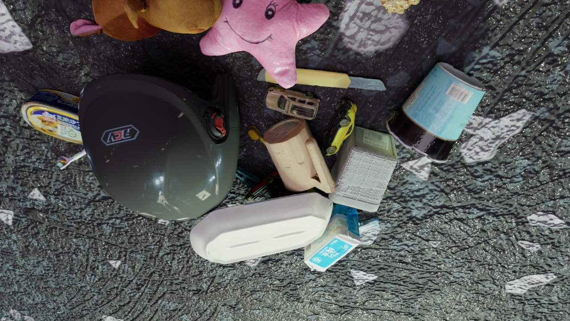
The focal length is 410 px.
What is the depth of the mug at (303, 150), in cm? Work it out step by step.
Edge pixels: (292, 117), (327, 193)
Physical size ≈ 14.2 cm
Size in the image = √((327 - 292)² + (193 - 117)²) = 84 px
Depth = focal length · physical size / size in the image = 410 · 14.2 / 84 = 69.3 cm
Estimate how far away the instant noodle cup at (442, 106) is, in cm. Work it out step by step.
Edge pixels: (457, 69), (411, 150)
Physical size ≈ 13.9 cm
Size in the image = √((457 - 411)² + (150 - 69)²) = 93 px
Depth = focal length · physical size / size in the image = 410 · 13.9 / 93 = 61.3 cm
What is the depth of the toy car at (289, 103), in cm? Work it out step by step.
Edge pixels: (265, 96), (318, 109)
Physical size ≈ 9.0 cm
Size in the image = √((318 - 265)² + (109 - 96)²) = 55 px
Depth = focal length · physical size / size in the image = 410 · 9.0 / 55 = 67.1 cm
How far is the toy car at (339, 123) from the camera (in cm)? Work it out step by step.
Edge pixels: (350, 99), (326, 156)
Physical size ≈ 10.3 cm
Size in the image = √((350 - 326)² + (156 - 99)²) = 62 px
Depth = focal length · physical size / size in the image = 410 · 10.3 / 62 = 68.1 cm
